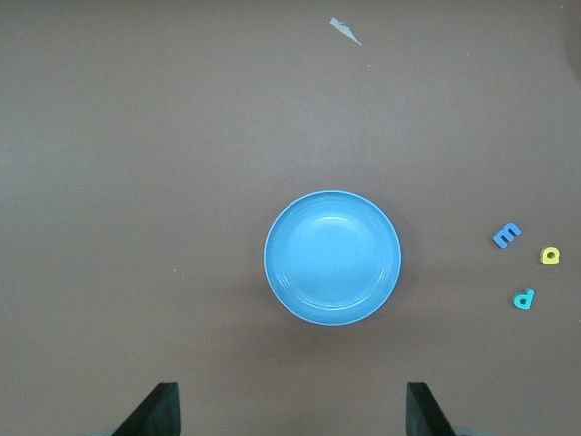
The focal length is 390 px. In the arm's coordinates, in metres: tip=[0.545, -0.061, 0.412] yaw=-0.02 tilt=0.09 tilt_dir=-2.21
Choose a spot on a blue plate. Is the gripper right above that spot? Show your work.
Blue plate: pixel (331, 247)
Going straight down, the gripper lands at: (326, 241)
Gap right in the picture ≈ 0.008 m
Gap up in the picture ≈ -0.009 m
Picture right, in the arm's axes = (cos(yaw), sin(yaw)) = (cos(-0.02), sin(-0.02)) = (1.000, -0.020)
Picture up, in the arm's axes = (-sin(yaw), cos(yaw)) = (0.020, 1.000)
Move = gap right × picture right + gap up × picture up = 0.008 × (1.000, -0.020) + (-0.009) × (0.020, 1.000) = (0.008, -0.009) m
Goal = tip + move = (0.545, -0.061) + (0.008, -0.009) = (0.553, -0.070) m
Distance to move = √(0.008² + (-0.009)²) = 0.012 m
Lined up (within 0.02 m)? 0.012 < 0.02, so yes
